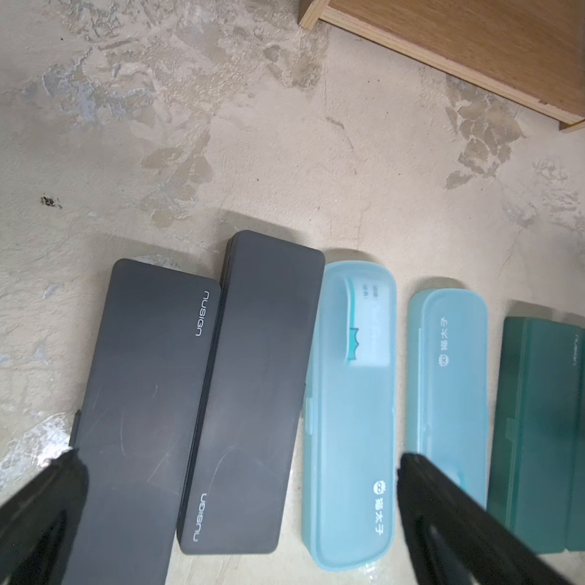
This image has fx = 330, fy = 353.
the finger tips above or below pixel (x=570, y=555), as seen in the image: above
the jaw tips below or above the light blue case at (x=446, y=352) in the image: below
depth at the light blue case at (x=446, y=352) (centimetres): 27
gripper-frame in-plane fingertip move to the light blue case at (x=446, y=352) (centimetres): right 17, down 8
